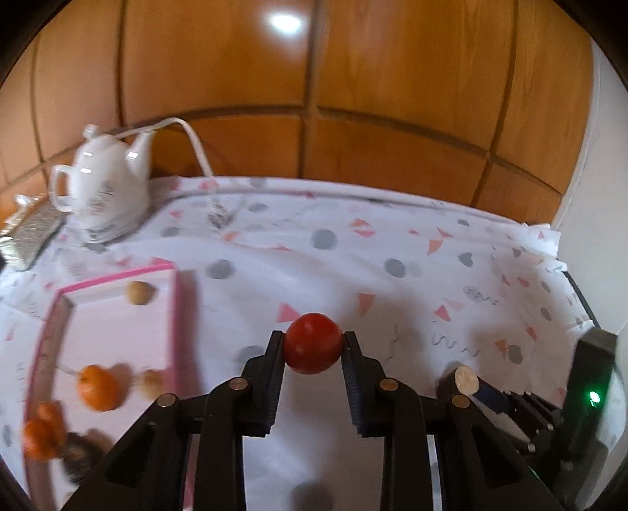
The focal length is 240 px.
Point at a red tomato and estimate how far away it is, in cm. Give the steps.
Pixel: (313, 341)
Endpoints: (291, 367), (332, 321)
Apparent size = √((332 - 291)² + (367 - 321)²) = 62 px
Actual size ≈ 3.0 cm
Distance from the camera = focal length · actual size / apparent size = 240 · 3.0 / 62 = 11.6 cm
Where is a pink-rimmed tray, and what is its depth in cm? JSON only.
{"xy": [125, 329], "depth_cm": 18.8}
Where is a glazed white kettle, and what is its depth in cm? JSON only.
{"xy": [118, 178], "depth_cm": 25.0}
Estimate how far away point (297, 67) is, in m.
0.28
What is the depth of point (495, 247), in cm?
33.0
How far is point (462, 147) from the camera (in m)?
0.36
